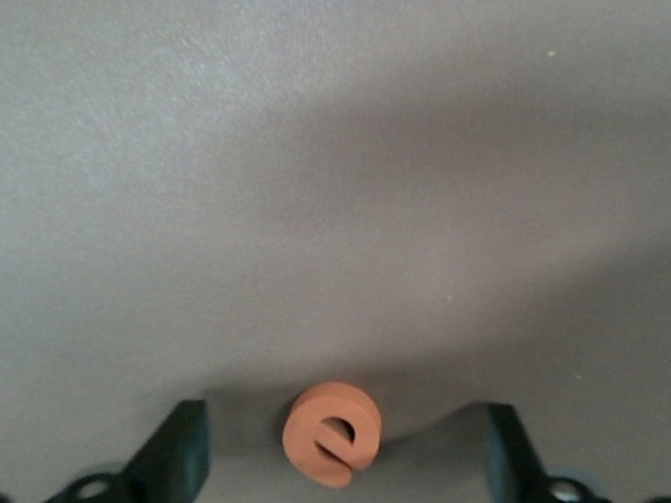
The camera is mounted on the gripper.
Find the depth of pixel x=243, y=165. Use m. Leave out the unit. 0.142
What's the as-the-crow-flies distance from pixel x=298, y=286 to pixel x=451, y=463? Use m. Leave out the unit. 0.066
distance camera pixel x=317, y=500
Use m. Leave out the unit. 0.165
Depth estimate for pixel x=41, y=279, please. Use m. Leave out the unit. 0.157
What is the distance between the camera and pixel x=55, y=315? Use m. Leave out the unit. 0.160
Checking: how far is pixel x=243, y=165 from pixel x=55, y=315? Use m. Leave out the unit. 0.068
